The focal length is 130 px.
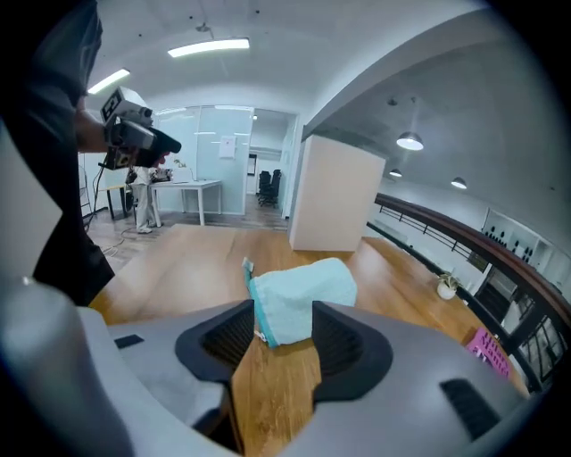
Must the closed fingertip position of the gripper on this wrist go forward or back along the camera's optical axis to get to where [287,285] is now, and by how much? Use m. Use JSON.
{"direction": "forward", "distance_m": 0.125}

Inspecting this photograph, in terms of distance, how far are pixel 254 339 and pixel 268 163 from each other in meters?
5.215

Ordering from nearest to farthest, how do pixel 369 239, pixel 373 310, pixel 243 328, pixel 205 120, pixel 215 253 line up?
pixel 243 328
pixel 373 310
pixel 215 253
pixel 369 239
pixel 205 120

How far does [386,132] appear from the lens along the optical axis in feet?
9.369

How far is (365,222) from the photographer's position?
1.312 ft

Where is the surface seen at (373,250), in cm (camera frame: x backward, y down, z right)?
(-48.1, 7.1, 35.4)

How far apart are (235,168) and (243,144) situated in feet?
1.673

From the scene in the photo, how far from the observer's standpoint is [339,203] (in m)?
0.359

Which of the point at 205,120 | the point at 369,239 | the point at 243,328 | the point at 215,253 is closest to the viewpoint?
the point at 243,328

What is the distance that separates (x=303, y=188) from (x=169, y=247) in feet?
1.339

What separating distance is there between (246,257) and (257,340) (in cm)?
21.0

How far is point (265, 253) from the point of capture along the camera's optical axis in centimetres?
37.1

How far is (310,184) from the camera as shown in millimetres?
327

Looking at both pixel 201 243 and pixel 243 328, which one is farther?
pixel 201 243

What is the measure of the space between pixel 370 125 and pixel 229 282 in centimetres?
485.1

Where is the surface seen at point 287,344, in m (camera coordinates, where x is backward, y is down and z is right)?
(-0.161, 0.162, 0.004)

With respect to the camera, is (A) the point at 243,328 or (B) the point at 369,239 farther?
(B) the point at 369,239

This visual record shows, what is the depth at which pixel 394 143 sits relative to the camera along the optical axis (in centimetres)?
316.7

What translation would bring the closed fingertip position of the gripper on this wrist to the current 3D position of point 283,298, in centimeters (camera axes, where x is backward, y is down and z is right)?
(-10.2, 5.5, 0.4)

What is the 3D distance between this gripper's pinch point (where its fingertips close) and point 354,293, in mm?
162

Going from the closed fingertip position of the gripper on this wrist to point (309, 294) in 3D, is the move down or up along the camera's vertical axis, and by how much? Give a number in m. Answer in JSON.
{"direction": "down", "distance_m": 0.047}

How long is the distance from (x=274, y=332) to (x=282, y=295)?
0.199 ft

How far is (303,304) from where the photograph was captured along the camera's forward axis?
0.195m

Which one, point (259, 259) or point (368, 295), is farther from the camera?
point (259, 259)

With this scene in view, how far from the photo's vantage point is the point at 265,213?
11.109ft

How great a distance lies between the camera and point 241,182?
269.8 centimetres

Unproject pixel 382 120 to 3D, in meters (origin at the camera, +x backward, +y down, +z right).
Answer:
(-2.470, -2.943, 2.564)
